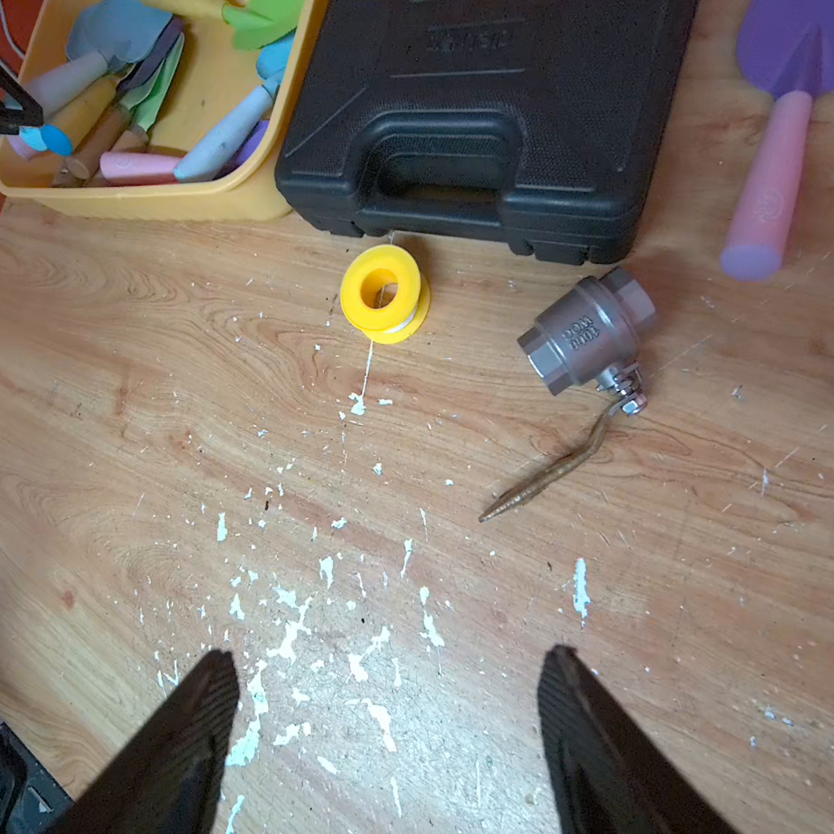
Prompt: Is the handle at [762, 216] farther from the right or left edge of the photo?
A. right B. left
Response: B

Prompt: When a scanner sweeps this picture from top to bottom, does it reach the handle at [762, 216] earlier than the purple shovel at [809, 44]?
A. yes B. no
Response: B

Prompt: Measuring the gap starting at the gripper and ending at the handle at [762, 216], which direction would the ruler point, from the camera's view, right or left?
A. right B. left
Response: A

